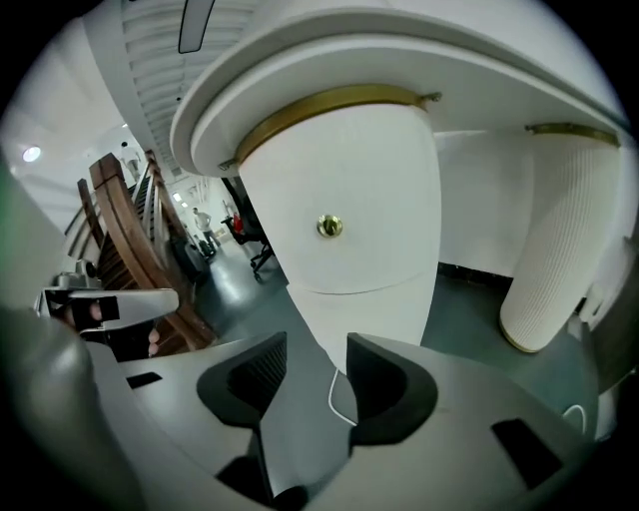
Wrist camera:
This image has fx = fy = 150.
Which lies at a shorter distance from the camera: the point seen at column 349, row 180 or the spot at pixel column 243, row 162? Tell me briefly. -> The point seen at column 349, row 180.
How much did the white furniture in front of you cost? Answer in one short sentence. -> I can't tell its price from a photo.
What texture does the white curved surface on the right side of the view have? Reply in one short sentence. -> It has narrow vertical ridges running along it.
Give me the difference in range between the spot at pixel column 335, row 368 and the small gold knob seen at column 328, row 227, the first being farther. Tell me briefly. -> 363 mm more distance.
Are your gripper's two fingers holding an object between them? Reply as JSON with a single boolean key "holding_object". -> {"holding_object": false}
How far is the spot at pixel column 292, row 367 from me, looking through this camera? Tell me briefly. -> 572 mm.
